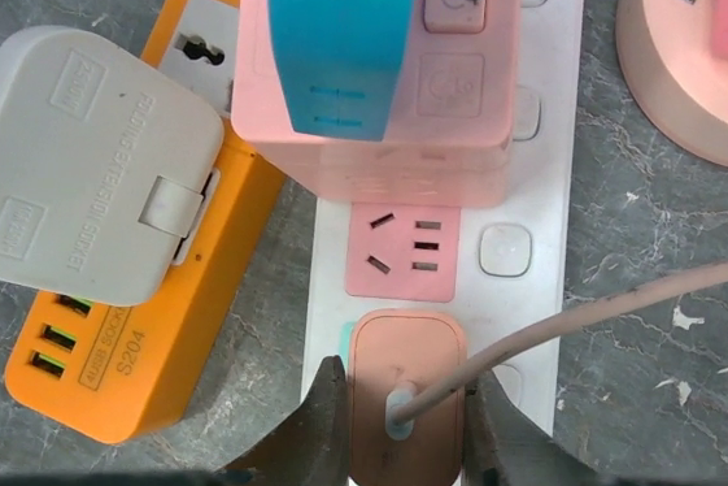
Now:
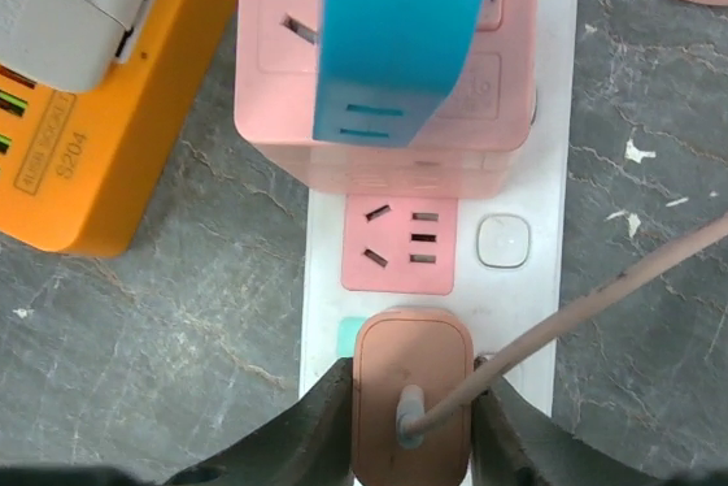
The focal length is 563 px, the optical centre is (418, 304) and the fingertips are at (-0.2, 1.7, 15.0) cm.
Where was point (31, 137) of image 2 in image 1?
[94, 335]
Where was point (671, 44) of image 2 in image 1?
[716, 210]
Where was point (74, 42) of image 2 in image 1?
[135, 261]
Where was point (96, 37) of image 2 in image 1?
[155, 252]
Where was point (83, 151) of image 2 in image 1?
[142, 347]
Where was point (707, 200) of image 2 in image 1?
out of view
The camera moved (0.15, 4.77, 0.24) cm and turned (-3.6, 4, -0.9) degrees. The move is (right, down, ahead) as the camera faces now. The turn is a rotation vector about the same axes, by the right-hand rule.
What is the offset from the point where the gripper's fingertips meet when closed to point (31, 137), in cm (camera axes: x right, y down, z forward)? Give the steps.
Same point in image 1: (94, 335)
Lens distortion: small
Without the rotation = (94, 335) rotated by (3.6, -4, 0.9) degrees = (40, 295)
Shift in y = 295 − 137 = 158 px
Pixels from centre = 295 − 304 = -9 px
Depth = (focal length × move down − pixels from centre × move ahead) / shift = (563 × 4.77 − (-9) × 0.24) / 158 = (2685.51 − (-2.16)) / 158 = 2687.67 / 158 = 17.0 cm
Right of the camera = (x − centre x) × depth / focal length = (31 − 418) × 17.0 / 563 = -11.7 cm
Down from the camera = (y − centre y) × depth / focal length = (137 − 304) × 17.0 / 563 = -5.0 cm
Offset = (right, down, depth) − fingertips = (-11.7, -5.0, 17.0) − (-0.2, 1.7, 15.0) = (-11.5, -6.7, 2.0) cm
Between the fingers? no
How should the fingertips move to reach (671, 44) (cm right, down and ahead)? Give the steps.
Same point in image 1: (716, 210)
Lens distortion: small
Without the rotation = (716, 210) rotated by (3.6, -4, 0.9) degrees = (672, 181)
Shift in y = 181 − 44 = 137 px
Pixels from centre = 181 − 304 = -123 px
Depth = (focal length × move down − pixels from centre × move ahead) / shift = (563 × 4.77 − (-123) × 0.24) / 137 = (2685.51 − (-29.52)) / 137 = 2715.03 / 137 = 19.8 cm
Right of the camera = (x − centre x) × depth / focal length = (671 − 418) × 19.8 / 563 = 8.9 cm
Down from the camera = (y − centre y) × depth / focal length = (44 − 304) × 19.8 / 563 = -9.1 cm
Offset = (right, down, depth) − fingertips = (8.9, -9.1, 19.8) − (-0.2, 1.7, 15.0) = (9.1, -10.8, 4.8) cm
Between the fingers? no
